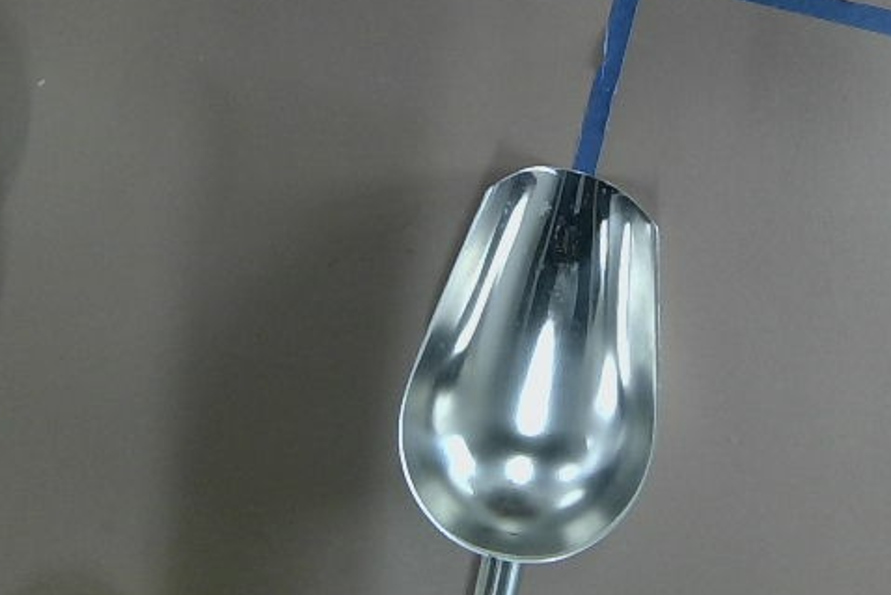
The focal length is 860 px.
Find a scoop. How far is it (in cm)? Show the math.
Location: (530, 396)
Edge pixels: (524, 563), (532, 167)
Size in the image = sqrt((532 - 524)^2 + (563 - 167)^2) = 396 px
True size ≈ 15.1 cm
Depth = focal length * true size / size in the image = 860 * 15.1 / 396 = 32.8 cm
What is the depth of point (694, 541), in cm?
36.8
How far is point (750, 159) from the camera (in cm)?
35.7
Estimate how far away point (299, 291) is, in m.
0.358
